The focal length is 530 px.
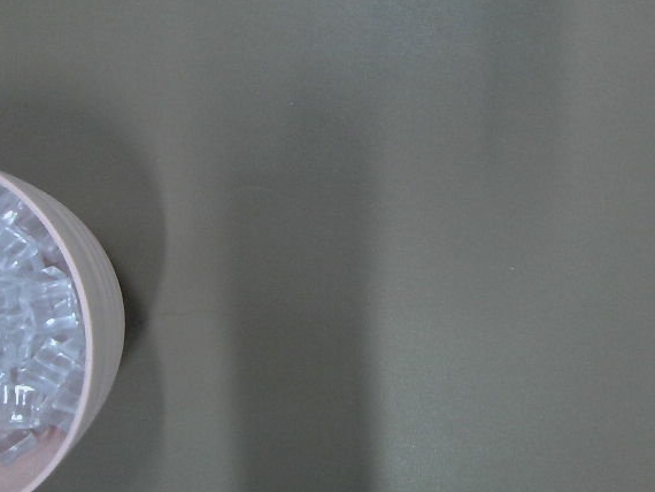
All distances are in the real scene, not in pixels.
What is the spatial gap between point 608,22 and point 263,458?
13.98 inches

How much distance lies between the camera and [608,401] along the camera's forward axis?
0.328 meters

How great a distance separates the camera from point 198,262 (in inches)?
14.29

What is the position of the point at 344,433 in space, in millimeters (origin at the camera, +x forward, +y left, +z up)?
(355, -11, -125)

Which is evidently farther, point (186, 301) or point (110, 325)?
point (186, 301)

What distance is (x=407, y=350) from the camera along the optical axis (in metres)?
0.345

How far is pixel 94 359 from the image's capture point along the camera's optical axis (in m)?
0.281

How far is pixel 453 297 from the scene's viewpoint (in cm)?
33.8

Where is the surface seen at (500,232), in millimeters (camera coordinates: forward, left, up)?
(331, -109, 8)

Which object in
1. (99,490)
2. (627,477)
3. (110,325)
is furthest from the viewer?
(99,490)

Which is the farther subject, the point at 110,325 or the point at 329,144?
the point at 329,144

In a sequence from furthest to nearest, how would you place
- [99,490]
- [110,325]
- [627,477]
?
1. [99,490]
2. [627,477]
3. [110,325]

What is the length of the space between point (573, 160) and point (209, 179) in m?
0.233

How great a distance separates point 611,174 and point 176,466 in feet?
1.134

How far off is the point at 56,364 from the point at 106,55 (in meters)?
0.204

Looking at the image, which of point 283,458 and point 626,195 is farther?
point 283,458

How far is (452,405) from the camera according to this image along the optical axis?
1.125 ft

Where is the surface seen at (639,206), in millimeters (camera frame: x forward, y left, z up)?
(317, -190, 24)

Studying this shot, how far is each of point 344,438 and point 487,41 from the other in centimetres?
27.1

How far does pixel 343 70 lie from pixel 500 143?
0.361 ft

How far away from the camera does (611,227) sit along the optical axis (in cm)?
32.0

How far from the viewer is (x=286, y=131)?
347mm

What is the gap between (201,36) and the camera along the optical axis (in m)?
0.352
